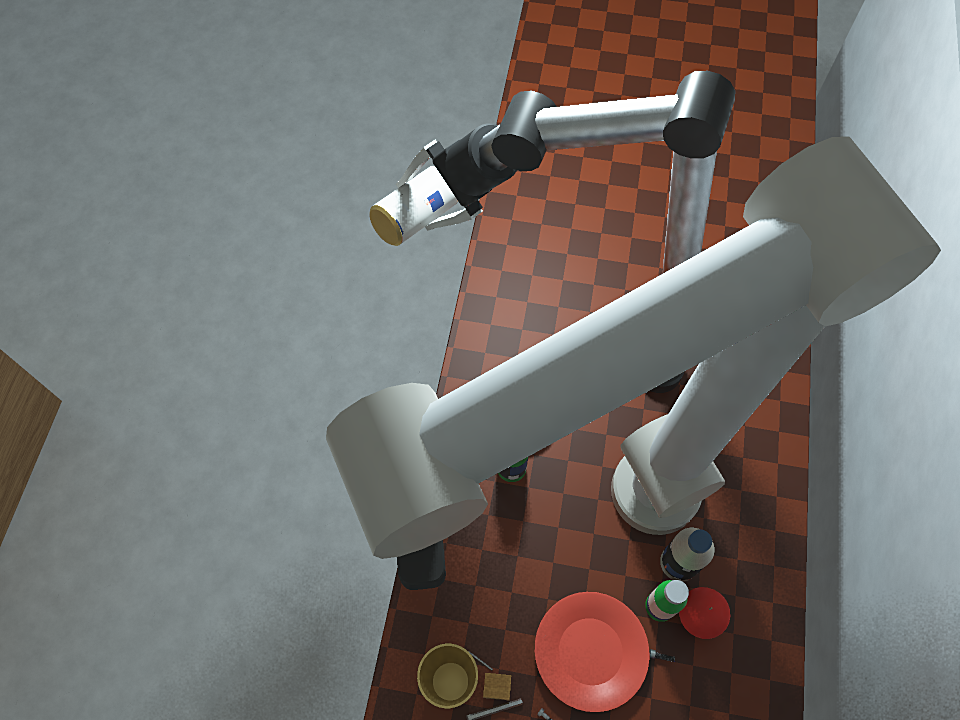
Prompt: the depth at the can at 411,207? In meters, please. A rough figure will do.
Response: Roughly 1.2 metres.

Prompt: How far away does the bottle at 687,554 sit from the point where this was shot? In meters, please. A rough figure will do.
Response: Roughly 1.2 metres.

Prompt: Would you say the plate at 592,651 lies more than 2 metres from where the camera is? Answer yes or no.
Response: No.

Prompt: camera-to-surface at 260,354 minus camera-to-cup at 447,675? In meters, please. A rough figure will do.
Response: Roughly 1.2 metres.

